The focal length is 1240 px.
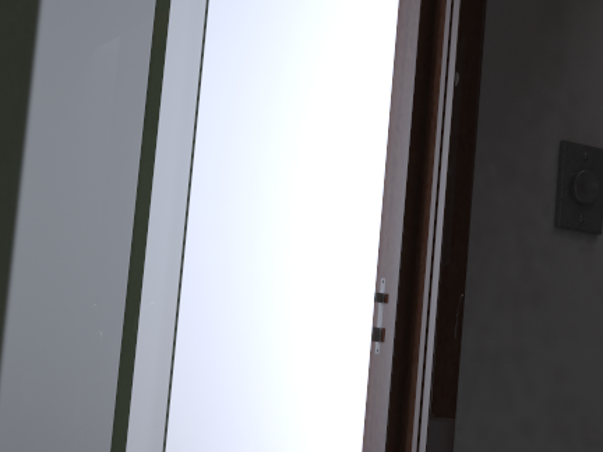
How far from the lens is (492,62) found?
7.33 ft

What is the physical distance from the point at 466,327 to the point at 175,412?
1613 mm

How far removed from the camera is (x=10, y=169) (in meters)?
1.02

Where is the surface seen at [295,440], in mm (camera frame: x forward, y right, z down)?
(3785, -19, 659)

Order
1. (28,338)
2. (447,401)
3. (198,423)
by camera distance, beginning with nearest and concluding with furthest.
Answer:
(28,338) < (447,401) < (198,423)

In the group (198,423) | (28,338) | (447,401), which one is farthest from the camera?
(198,423)

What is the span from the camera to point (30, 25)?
1035 millimetres

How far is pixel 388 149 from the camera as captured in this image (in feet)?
7.55

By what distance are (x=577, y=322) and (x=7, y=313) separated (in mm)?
1494

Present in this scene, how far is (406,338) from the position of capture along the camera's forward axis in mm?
2194

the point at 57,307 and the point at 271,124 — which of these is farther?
the point at 271,124

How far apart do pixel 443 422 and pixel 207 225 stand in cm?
168

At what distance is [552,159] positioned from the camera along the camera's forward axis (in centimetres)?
229

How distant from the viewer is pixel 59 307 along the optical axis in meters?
1.03

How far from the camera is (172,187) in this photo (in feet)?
3.57

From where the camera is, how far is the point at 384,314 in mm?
2218

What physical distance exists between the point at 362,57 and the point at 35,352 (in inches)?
121

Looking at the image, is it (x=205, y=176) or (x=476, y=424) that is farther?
(x=205, y=176)

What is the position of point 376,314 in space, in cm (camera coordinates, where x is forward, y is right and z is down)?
(226, 14, 16)

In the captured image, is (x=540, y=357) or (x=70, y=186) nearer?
(x=70, y=186)

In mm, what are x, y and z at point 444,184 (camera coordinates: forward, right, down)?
(2168, 251, -72)

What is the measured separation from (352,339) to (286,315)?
0.82 feet

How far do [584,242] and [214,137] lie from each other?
5.36 feet
